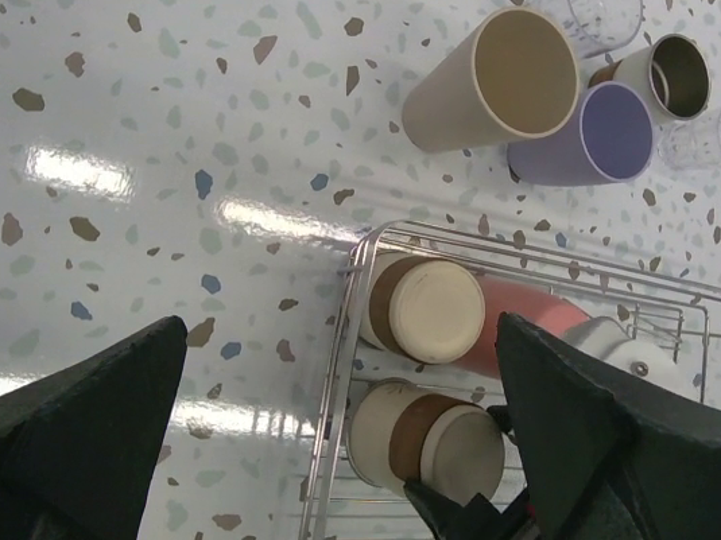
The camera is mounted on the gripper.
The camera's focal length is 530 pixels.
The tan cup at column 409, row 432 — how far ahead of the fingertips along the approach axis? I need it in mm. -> 42
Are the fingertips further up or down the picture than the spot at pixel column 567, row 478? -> up
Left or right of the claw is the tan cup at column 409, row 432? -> right
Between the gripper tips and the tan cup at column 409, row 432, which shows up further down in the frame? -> the tan cup at column 409, row 432
